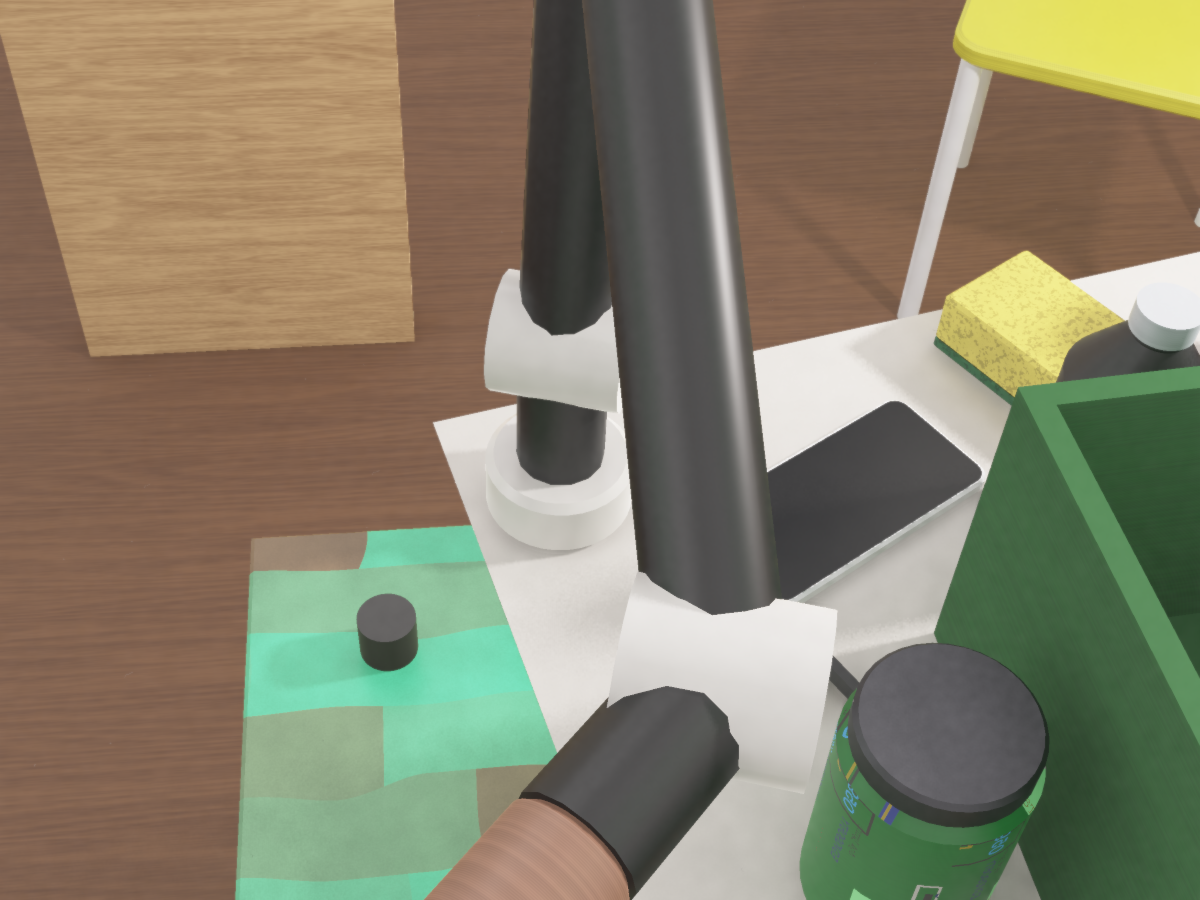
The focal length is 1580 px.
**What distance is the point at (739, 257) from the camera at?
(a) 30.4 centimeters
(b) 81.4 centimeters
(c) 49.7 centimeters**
c

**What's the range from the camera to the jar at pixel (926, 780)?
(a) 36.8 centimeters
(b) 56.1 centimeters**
b

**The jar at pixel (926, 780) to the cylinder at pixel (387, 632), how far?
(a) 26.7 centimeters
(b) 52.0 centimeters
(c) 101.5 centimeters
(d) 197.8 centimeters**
a

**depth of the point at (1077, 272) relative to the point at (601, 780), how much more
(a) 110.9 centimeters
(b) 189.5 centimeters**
b

